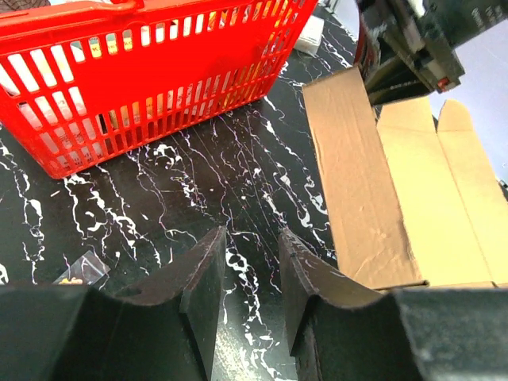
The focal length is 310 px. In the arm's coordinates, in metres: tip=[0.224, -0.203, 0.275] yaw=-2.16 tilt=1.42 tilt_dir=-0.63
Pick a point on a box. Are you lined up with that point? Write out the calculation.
Box: at (417, 205)
Spot straight below the gripper: (201, 321)
Gap right in the picture ~ 0.188 m
Gap up in the picture ~ 0.089 m
Picture right, in the arm's axes = (cos(yaw), sin(yaw)) = (cos(-2.16), sin(-2.16)) = (-0.556, -0.831)
Picture up, in the arm's axes = (-sin(yaw), cos(yaw)) = (0.831, -0.556)
Move = gap right * picture right + gap up * picture up = 0.188 * (-0.556, -0.831) + 0.089 * (0.831, -0.556) = (-0.031, -0.206) m
New position = tip + move = (0.224, -0.203) + (-0.031, -0.206) = (0.193, -0.409) m
Distance to move = sqrt((-0.031)**2 + (-0.206)**2) = 0.208 m
Lined up (within 0.02 m)? 0.208 >= 0.02, so no
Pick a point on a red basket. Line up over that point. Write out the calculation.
Red basket: at (101, 79)
Spot straight below the gripper: (201, 321)
Gap right in the picture ~ -0.134 m
Gap up in the picture ~ 0.197 m
Picture right, in the arm's axes = (cos(yaw), sin(yaw)) = (cos(-2.16), sin(-2.16)) = (-0.556, -0.831)
Picture up, in the arm's axes = (-sin(yaw), cos(yaw)) = (0.831, -0.556)
Move = gap right * picture right + gap up * picture up = -0.134 * (-0.556, -0.831) + 0.197 * (0.831, -0.556) = (0.238, 0.002) m
New position = tip + move = (0.224, -0.203) + (0.238, 0.002) = (0.462, -0.201) m
Distance to move = sqrt(0.238**2 + 0.002**2) = 0.238 m
Lined up before the move (within 0.02 m)? 0.238 >= 0.02, so no
